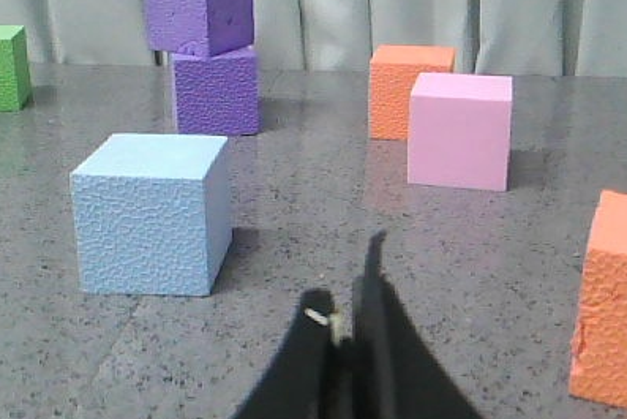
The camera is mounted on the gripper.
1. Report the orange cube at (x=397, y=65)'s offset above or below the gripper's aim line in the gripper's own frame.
2.9 inches down
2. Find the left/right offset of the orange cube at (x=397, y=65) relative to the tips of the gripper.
1.7 inches right
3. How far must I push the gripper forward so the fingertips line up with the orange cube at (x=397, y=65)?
16.9 inches
